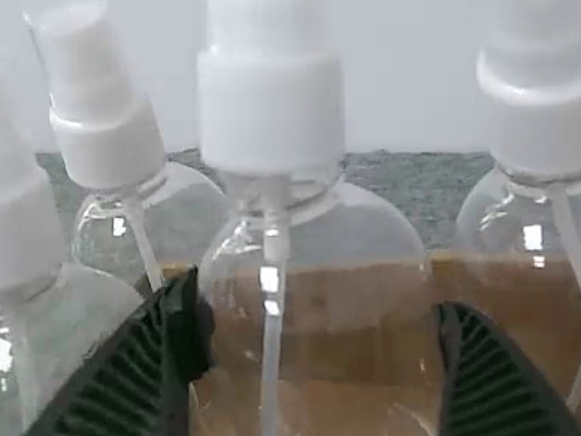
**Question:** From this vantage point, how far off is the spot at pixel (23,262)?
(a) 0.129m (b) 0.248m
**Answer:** a

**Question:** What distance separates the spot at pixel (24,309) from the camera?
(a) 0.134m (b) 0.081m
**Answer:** a

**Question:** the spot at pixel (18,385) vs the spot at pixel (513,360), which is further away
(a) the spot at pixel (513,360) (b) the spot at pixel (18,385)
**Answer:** b

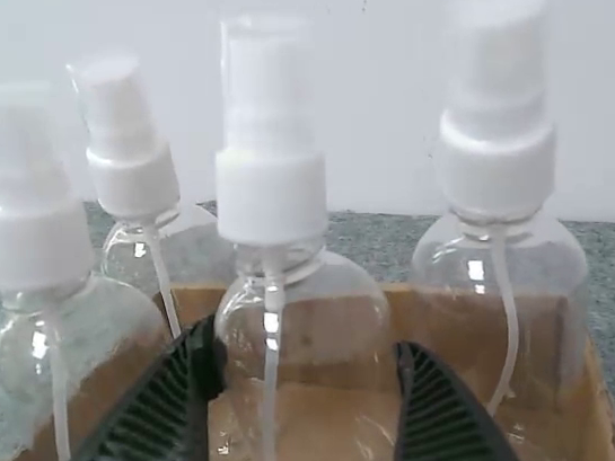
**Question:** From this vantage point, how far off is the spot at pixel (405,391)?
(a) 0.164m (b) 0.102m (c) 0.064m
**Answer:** b

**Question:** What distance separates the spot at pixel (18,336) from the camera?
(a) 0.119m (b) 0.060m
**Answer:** a

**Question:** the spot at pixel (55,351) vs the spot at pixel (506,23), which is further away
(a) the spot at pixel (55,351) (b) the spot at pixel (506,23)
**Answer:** b

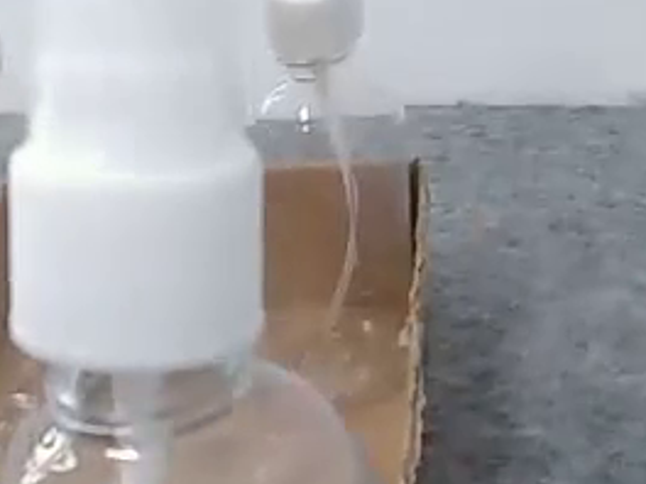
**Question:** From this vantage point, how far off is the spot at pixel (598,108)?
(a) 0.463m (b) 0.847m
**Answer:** a

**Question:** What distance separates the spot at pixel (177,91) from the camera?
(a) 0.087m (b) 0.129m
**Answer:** a

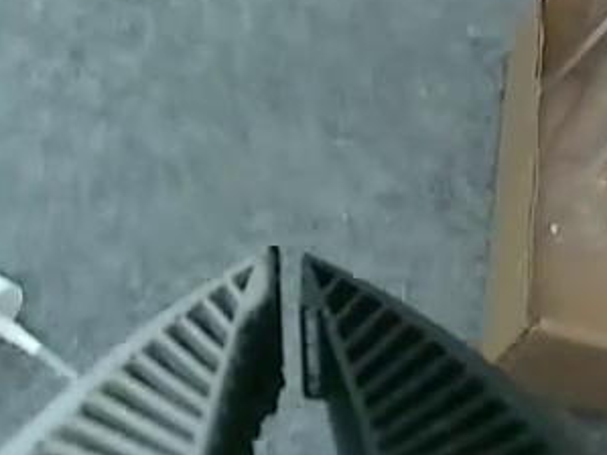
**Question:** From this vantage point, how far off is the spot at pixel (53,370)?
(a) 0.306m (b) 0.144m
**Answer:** a

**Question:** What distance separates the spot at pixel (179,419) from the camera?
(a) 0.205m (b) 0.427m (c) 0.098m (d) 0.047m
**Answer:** c

